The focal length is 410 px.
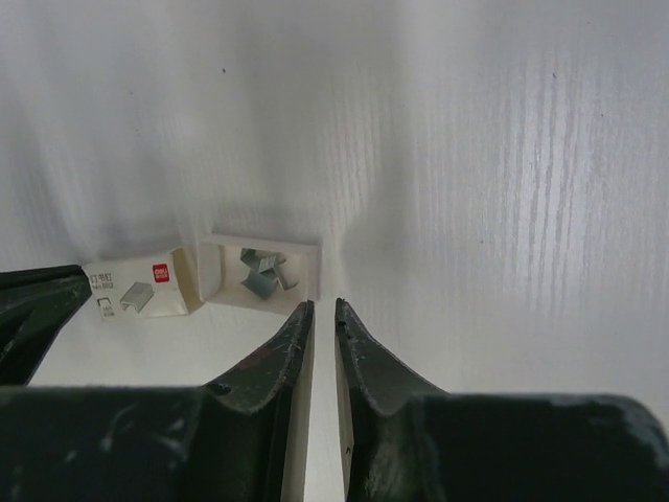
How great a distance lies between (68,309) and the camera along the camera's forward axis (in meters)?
0.206

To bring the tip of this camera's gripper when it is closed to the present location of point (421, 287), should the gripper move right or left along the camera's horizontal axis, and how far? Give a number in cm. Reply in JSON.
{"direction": "right", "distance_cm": 4.2}

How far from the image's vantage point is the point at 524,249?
163mm

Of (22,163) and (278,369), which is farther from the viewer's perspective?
(22,163)

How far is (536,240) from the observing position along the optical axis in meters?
0.160

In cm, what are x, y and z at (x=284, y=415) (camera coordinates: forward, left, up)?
(6.5, 0.8, -2.6)

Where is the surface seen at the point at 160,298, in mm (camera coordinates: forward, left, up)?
(193, 82, -21)

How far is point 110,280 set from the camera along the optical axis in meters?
0.198

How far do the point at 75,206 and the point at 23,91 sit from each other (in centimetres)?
5.8

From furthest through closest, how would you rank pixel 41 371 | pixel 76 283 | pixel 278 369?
pixel 41 371
pixel 76 283
pixel 278 369

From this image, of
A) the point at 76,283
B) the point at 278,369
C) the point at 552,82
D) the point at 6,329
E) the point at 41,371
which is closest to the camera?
the point at 278,369

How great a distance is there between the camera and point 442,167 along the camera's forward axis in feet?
0.526

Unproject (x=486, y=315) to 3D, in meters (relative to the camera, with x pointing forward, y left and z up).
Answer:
(0.175, -0.065, -0.026)

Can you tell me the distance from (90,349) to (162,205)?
0.111 metres

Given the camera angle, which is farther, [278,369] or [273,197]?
[273,197]

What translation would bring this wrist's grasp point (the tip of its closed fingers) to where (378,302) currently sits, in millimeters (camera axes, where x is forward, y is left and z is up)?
(37, -24, -2)

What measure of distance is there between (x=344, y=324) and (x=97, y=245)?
0.161m

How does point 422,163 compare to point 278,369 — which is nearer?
point 278,369

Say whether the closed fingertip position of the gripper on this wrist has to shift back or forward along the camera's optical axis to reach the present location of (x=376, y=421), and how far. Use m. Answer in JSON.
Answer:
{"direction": "back", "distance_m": 0.106}

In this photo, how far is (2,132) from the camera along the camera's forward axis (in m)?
0.204

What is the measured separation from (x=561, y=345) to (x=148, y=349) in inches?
8.24

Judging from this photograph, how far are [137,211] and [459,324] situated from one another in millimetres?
162

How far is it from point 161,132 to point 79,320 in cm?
12.7

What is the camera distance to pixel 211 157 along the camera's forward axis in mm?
182

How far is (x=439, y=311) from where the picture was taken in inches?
7.08

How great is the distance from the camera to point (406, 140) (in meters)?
0.160

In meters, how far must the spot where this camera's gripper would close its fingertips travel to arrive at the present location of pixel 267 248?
0.050
